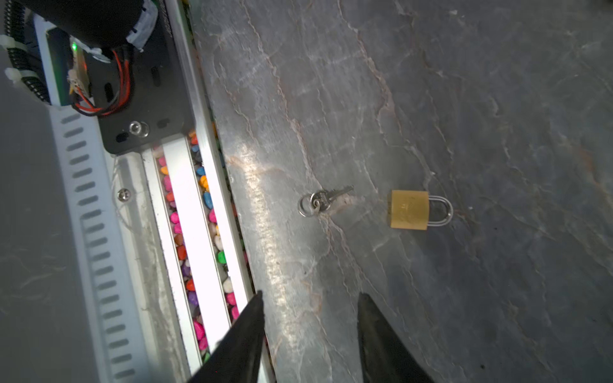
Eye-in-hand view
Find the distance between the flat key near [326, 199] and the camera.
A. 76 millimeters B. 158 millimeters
B.
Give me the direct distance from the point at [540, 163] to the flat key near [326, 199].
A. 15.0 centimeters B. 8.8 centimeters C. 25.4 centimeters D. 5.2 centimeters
A.
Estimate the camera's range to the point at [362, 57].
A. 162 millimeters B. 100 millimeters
A.
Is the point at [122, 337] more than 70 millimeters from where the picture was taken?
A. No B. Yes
B.
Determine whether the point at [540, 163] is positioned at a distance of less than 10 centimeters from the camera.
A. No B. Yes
A.
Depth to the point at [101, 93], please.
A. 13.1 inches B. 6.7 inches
B.
